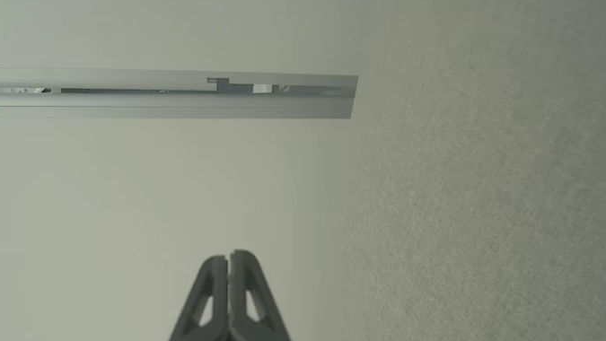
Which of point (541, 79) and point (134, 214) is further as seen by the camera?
point (134, 214)

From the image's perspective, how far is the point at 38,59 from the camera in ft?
1.986

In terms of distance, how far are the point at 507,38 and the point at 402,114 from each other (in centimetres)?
11.4

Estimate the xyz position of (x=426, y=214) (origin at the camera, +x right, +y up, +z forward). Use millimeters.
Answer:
(72, -27, 278)

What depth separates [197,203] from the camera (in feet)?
2.509

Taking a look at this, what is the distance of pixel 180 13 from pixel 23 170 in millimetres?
367

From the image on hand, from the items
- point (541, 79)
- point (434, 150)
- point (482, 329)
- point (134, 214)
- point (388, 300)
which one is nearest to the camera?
point (541, 79)

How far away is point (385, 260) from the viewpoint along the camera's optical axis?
1.075 ft

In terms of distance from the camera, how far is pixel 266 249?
0.834m

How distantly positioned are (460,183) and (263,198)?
1.835 feet

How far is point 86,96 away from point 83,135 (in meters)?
0.064

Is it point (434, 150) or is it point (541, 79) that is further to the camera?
point (434, 150)

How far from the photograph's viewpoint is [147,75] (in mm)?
652

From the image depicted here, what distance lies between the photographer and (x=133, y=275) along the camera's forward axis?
81.3 cm

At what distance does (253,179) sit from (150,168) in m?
0.177

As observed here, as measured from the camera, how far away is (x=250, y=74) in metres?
0.684

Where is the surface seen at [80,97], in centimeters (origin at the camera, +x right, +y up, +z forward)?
(-34.0, 11.4, 64.1)

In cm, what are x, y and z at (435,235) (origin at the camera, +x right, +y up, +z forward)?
(7.4, -3.7, 26.5)

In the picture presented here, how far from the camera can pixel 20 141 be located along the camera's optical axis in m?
0.648

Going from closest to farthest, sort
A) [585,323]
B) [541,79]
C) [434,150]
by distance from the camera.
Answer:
[585,323] < [541,79] < [434,150]

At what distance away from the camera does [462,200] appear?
24.3 centimetres

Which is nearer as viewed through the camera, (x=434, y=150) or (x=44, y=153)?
(x=434, y=150)

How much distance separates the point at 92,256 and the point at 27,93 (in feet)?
1.059
